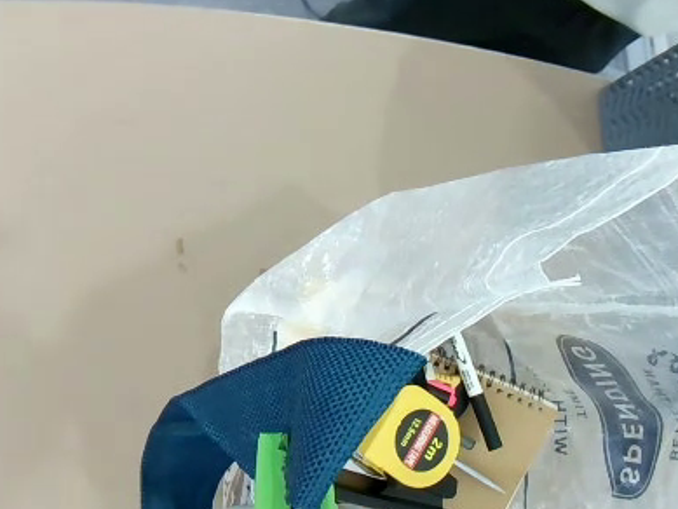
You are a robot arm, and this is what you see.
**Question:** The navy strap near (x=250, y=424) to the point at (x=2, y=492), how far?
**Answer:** 297 mm

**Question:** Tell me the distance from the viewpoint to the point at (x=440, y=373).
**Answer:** 375 mm

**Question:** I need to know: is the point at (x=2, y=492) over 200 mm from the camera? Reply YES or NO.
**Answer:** YES

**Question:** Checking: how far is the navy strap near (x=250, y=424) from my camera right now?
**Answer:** 146 mm

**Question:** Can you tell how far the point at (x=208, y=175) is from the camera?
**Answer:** 404 mm

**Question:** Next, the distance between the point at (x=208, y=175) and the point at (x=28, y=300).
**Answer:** 141 mm

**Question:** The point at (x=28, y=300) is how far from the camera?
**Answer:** 360 mm

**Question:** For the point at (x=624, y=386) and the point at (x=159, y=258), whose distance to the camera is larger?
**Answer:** the point at (x=159, y=258)

